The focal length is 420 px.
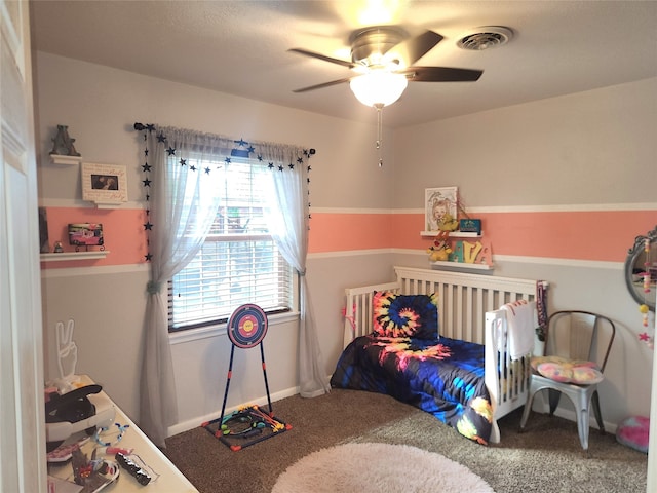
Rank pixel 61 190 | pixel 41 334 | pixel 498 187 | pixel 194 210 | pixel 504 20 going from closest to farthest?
1. pixel 41 334
2. pixel 504 20
3. pixel 61 190
4. pixel 194 210
5. pixel 498 187

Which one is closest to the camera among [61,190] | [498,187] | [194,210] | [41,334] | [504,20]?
[41,334]

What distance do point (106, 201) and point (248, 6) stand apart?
1436mm

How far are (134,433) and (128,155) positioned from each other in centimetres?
169

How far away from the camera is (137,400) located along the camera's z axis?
8.95ft

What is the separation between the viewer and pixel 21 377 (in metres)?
0.48

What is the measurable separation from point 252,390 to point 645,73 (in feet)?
11.4

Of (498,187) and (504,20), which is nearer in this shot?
(504,20)

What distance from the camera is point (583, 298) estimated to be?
3096 mm

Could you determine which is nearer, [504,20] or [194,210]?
[504,20]

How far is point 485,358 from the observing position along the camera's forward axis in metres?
3.02

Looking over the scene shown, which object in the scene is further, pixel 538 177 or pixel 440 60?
pixel 538 177

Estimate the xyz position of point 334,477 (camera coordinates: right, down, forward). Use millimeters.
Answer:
(33, 1335, 2447)

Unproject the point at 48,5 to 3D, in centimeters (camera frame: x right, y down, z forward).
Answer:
(-117, -101, 177)

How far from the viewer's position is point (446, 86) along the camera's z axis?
290cm

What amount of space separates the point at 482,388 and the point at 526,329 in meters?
0.56

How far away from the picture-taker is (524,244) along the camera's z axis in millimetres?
3402

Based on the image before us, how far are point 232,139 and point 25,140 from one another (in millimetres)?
2656

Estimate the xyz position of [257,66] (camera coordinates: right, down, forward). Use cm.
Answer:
(-42, -106, 250)

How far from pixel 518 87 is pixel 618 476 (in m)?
2.50

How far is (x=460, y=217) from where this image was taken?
3.81 meters

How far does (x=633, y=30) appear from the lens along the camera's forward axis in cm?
202

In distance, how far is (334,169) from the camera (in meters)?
3.80
